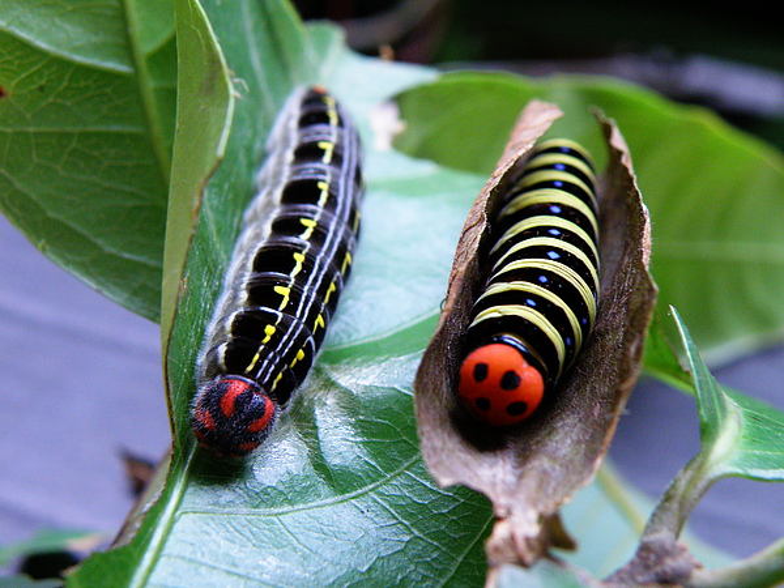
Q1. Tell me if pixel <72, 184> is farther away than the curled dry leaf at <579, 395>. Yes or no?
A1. yes

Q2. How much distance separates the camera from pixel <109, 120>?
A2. Estimated at 14.8cm.

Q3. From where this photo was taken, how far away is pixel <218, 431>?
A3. Close to 12.2cm.

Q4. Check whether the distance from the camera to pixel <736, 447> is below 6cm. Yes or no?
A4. no

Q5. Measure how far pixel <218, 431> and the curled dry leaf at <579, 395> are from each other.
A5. I'd say 4.0cm.

